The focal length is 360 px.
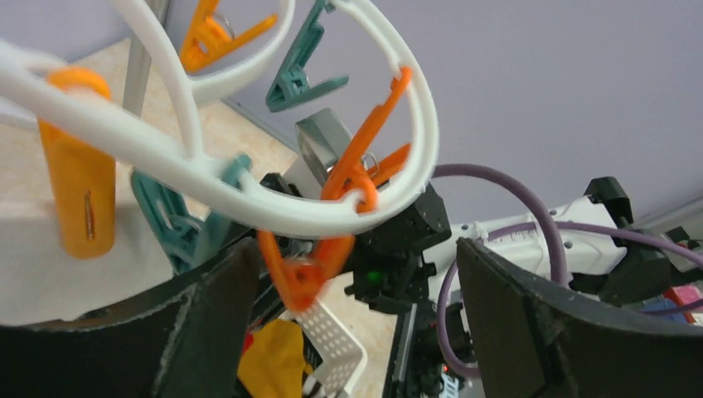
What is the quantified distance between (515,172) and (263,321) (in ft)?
2.059

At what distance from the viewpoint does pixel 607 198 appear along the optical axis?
0.339 m

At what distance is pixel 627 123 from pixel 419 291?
0.519m

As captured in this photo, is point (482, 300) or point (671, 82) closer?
point (482, 300)

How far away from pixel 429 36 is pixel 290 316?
50.8 cm

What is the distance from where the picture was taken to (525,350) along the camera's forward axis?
86mm

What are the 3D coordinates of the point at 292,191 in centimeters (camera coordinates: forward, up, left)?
(24.2, 0.5, 4.4)

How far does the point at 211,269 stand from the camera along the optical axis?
0.337 ft

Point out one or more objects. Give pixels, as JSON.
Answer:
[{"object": "orange clip", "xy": [303, 269]}]

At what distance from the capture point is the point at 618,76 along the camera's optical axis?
0.557 metres

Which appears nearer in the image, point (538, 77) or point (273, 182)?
point (273, 182)

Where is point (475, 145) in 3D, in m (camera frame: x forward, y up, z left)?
(0.712, 0.107, -0.235)

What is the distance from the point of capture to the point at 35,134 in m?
0.492

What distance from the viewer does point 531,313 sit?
8.3 cm

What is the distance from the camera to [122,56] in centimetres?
64.4

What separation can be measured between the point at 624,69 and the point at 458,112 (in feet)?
0.851

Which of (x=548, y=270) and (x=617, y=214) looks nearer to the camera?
(x=548, y=270)

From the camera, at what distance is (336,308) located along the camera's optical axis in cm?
60.7
